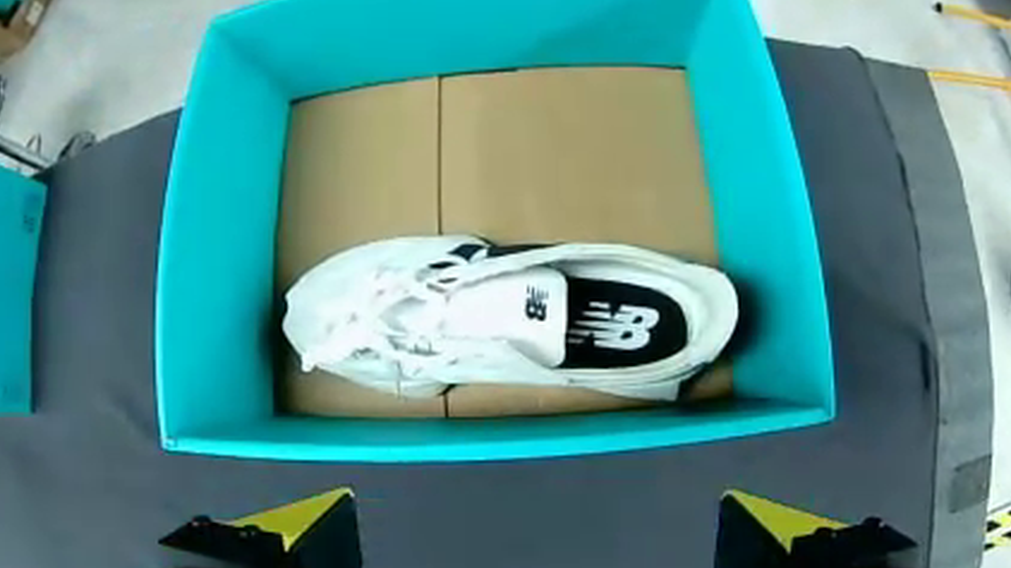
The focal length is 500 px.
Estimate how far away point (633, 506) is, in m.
0.349
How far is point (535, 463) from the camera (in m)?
0.355
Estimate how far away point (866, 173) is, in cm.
37.7
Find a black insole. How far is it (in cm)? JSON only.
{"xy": [624, 324], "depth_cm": 31.3}
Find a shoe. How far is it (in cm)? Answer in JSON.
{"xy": [398, 315], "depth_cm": 28.3}
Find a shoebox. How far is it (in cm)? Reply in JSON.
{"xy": [595, 80], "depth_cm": 38.4}
